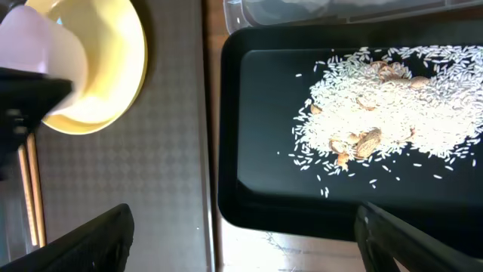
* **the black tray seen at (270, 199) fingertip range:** 177 mm
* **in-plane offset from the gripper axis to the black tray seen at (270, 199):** right 33 mm / down 103 mm
